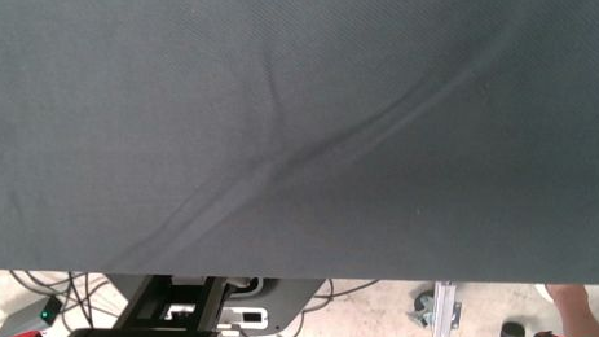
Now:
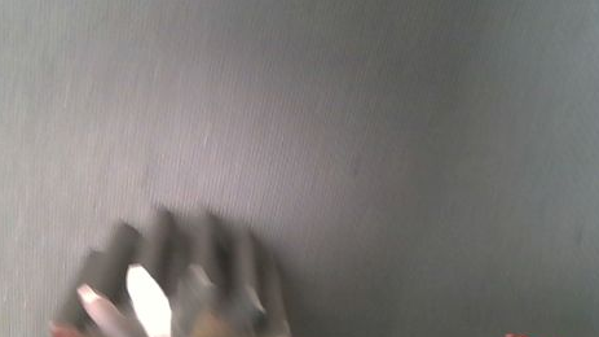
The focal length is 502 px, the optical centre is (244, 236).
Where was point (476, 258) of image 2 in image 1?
out of view
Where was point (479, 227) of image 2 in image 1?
out of view
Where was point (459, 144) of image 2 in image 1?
out of view
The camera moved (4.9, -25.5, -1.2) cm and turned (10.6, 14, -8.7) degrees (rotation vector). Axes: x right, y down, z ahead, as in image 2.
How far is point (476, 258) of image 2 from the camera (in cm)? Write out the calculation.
Same point in image 1: out of view, so can't triangulate
Depth ≈ 10.1 cm
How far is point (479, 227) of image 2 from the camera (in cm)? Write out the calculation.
Same point in image 1: out of view, so can't triangulate
Depth ≈ 9.8 cm
